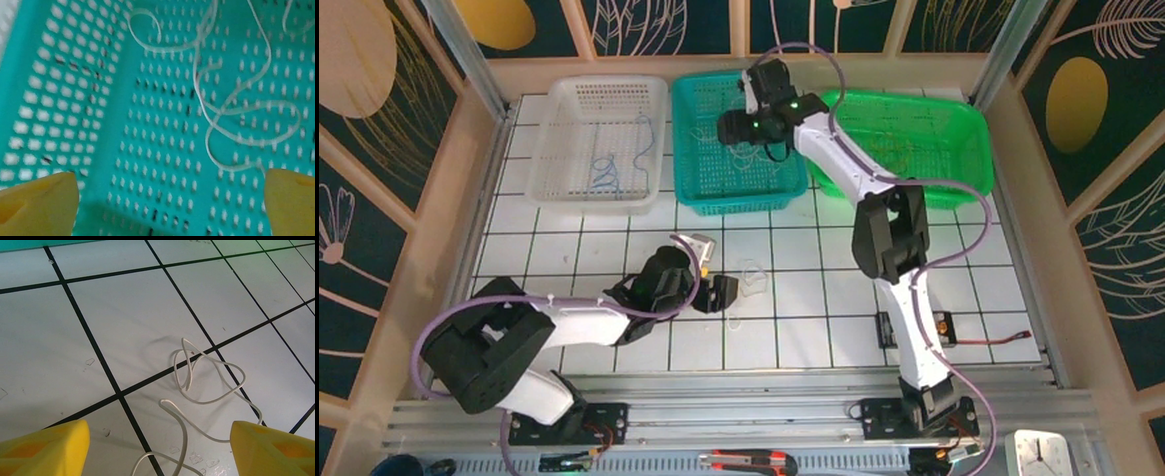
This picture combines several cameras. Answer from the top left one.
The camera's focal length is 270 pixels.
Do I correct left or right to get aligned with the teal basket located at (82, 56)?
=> left
